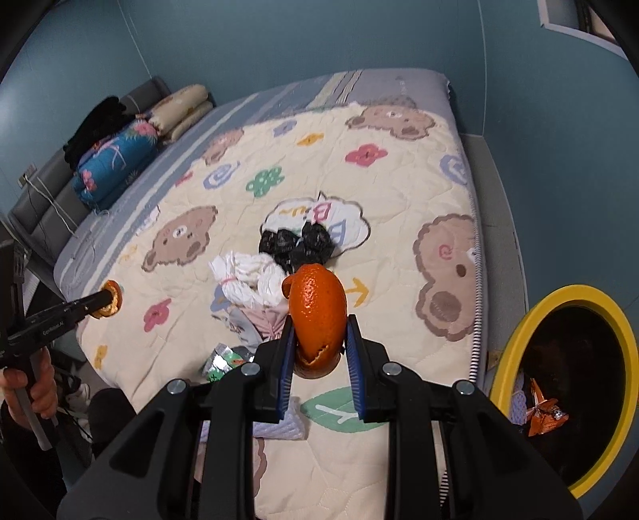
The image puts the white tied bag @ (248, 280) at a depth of 13.5 in.
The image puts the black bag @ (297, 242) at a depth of 13.8 in.
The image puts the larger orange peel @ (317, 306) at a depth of 4.1 in.
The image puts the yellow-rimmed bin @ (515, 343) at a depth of 6.9 in.
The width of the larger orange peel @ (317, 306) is 1.0 in.
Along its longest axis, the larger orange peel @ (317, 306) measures 2.1 in.
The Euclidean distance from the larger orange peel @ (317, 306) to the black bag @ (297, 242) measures 9.9 in.
